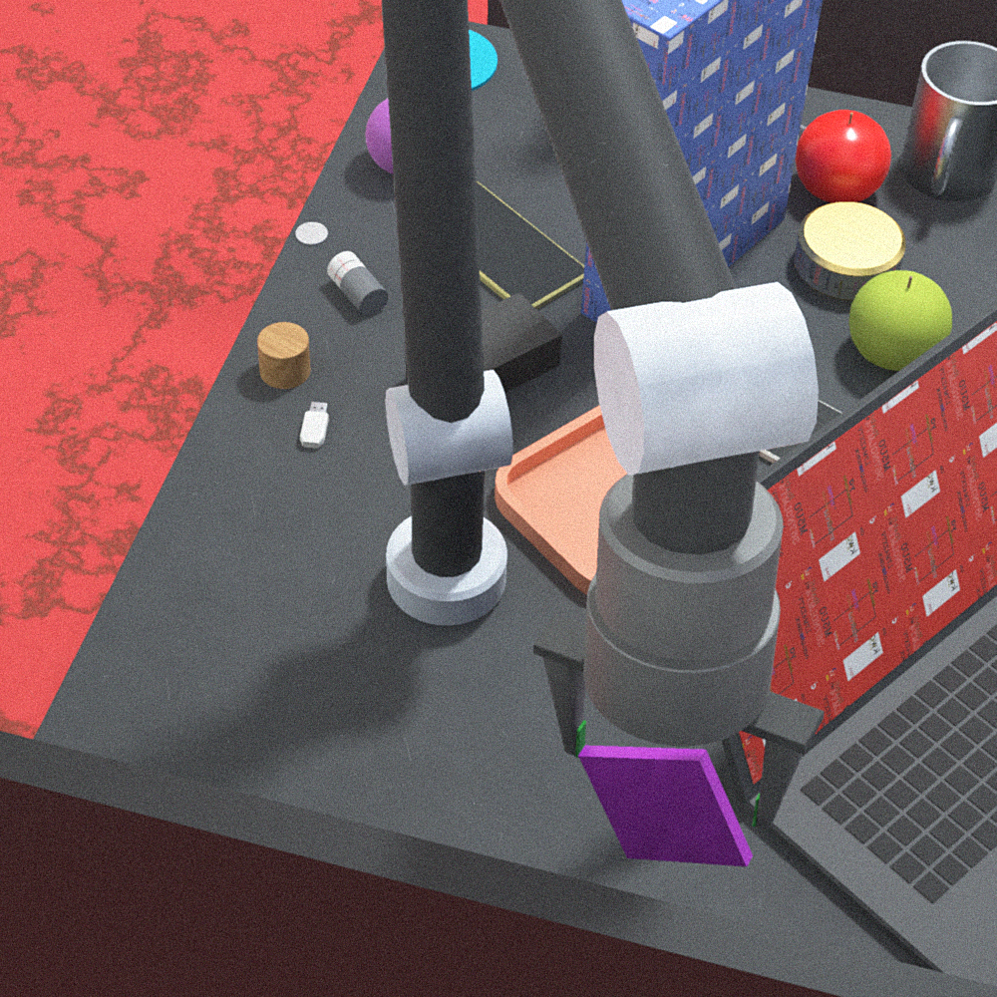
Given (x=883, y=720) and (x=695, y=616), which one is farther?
(x=883, y=720)

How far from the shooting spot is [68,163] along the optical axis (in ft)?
9.52

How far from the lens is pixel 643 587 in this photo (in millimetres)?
845

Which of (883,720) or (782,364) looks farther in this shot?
(883,720)

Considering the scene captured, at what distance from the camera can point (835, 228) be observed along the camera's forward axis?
5.507 ft

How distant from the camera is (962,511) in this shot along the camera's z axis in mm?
1425

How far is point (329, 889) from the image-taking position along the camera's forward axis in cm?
81.8

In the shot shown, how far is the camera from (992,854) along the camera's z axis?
1.34 m

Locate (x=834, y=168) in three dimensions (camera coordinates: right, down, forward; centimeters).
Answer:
(27.0, -26.5, 170.1)

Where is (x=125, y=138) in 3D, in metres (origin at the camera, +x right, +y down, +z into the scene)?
(-0.518, -0.500, 2.938)

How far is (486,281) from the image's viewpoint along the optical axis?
65.82 inches

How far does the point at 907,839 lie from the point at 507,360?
1.542 feet

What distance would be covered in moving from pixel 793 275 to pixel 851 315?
101mm

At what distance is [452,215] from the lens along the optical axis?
124.3 centimetres

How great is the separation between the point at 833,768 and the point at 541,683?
202 millimetres

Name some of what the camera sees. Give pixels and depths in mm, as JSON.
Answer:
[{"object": "battery", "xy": [357, 283], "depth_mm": 1638}, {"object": "mug", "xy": [953, 127], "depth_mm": 1681}]

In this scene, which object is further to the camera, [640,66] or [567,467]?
[567,467]

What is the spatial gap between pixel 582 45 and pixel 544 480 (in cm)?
69.6
